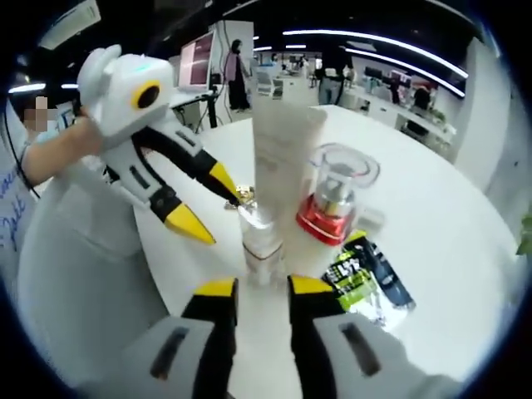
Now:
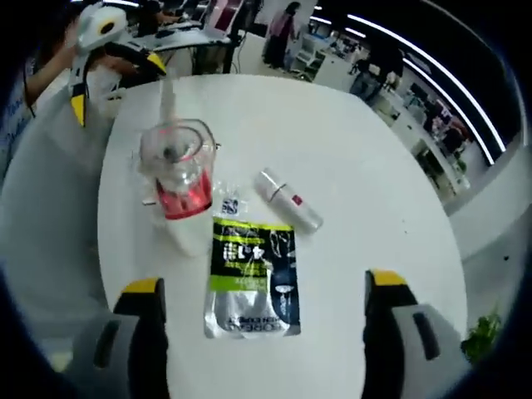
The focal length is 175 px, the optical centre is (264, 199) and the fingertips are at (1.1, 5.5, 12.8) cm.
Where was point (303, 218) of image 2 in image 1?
[370, 219]
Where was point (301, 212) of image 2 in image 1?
[367, 215]
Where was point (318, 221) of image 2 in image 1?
[381, 216]
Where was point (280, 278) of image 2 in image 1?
[380, 274]
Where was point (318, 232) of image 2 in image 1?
[383, 225]
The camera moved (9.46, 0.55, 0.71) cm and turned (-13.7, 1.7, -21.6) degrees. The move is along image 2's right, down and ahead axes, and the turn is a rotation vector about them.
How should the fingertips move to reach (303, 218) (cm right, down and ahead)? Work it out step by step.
Same point in image 1: (370, 219)
Lens distortion: too large to triangulate
Depth by eye: about 24.1 cm
Right of the camera: about 5.6 cm
Down from the camera: about 2.7 cm
Offset = (right, down, depth) - fingertips = (5.6, 2.7, 24.1) - (1.1, 5.5, 12.8) = (4.5, -2.8, 11.3) cm
If I closed now, would that point be between the fingertips? no
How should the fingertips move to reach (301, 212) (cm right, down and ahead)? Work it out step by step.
Same point in image 1: (367, 215)
Lens distortion: too large to triangulate
Depth by eye: about 24.2 cm
Right of the camera = (x - centre x) * depth / focal length = (301 - 264) * 24.2 / 175 = 5.1 cm
Down from the camera = (y - centre y) * depth / focal length = (212 - 199) * 24.2 / 175 = 1.8 cm
Offset = (right, down, depth) - fingertips = (5.1, 1.8, 24.2) - (1.1, 5.5, 12.8) = (4.0, -3.7, 11.4) cm
If I closed now, would that point be between the fingertips? no
